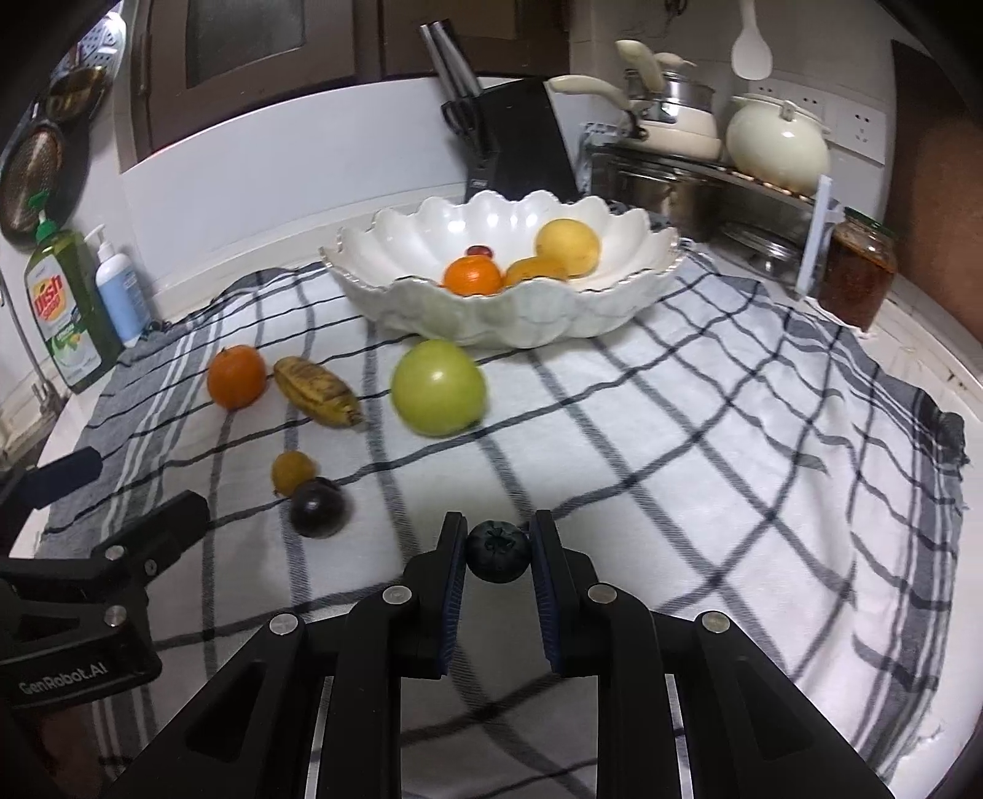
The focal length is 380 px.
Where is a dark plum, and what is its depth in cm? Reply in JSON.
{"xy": [316, 506], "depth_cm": 14.4}
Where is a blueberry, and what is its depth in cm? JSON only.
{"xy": [496, 548], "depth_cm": 10.3}
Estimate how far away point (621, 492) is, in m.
0.168
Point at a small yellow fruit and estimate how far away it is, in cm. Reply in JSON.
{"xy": [293, 470], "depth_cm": 16.3}
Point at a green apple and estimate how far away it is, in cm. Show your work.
Position in the image: (438, 386)
Edges: (416, 344), (458, 433)
Span in the image = √((458 − 416)² + (433 − 344)²) = 98 px
Physical span ≈ 4.9 cm
Depth = focal length × physical span ÷ span in the image = 380 × 4.9 ÷ 98 = 19.0 cm
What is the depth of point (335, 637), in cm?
6.3
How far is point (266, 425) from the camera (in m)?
0.210
